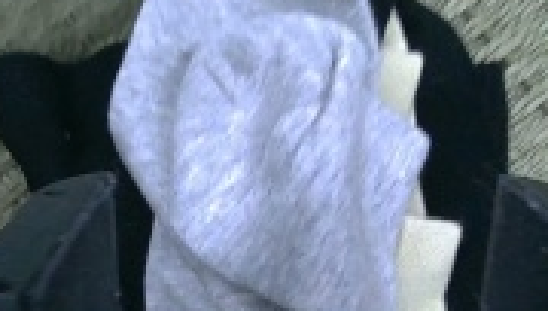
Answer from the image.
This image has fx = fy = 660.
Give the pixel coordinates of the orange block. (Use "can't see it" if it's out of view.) can't see it
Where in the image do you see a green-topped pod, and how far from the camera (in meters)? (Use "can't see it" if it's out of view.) can't see it
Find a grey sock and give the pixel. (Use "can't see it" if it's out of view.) (272, 205)
